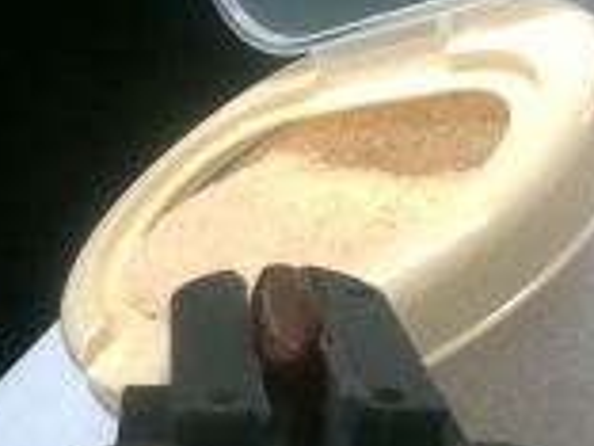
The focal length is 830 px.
**please estimate depth for point 66,40**
135 cm

**How far do you reckon point 298,127 is from point 66,40?**
111 cm

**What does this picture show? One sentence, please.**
A dark gripper with something brown between its jaws is in front of an open, cream-coloured container of pale, grainy material with its clear-edged lid raised.

**What's the depth of the spot located at 279,314 in this frame?**
10 cm

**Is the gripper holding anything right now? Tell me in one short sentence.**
Yes, a brown, rounded object is held between its dark jaws.

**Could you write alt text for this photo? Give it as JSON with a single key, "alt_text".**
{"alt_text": "A dark robot gripper in front of an open cream-coloured container filled with pale grains."}

